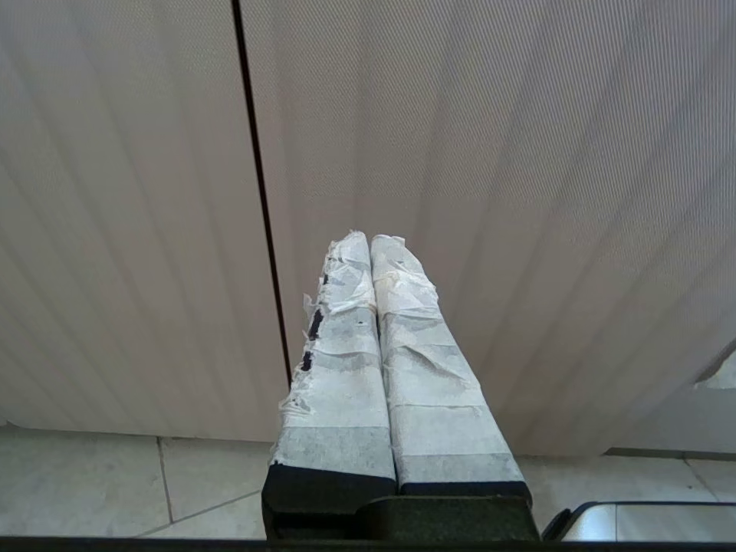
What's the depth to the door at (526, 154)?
~31.0 cm.
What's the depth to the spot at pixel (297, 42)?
~25.5 cm.
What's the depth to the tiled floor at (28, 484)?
~66.6 cm.
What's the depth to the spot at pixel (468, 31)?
~25.3 cm.
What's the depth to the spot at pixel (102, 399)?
~59.7 cm.
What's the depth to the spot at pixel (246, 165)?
~31.5 cm.
